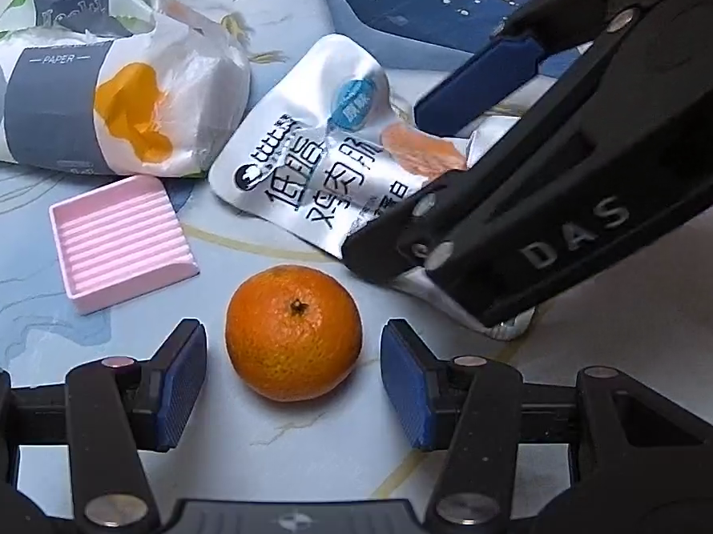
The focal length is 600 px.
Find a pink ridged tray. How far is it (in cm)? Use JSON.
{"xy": [121, 242], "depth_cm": 19.7}
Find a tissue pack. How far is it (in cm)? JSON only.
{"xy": [99, 86], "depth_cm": 19.3}
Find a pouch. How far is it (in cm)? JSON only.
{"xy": [312, 170], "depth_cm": 19.5}
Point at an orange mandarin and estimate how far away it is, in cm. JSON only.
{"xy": [293, 331], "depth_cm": 13.7}
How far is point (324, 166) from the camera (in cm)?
19.3
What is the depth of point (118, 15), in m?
0.198
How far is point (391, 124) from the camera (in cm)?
21.7
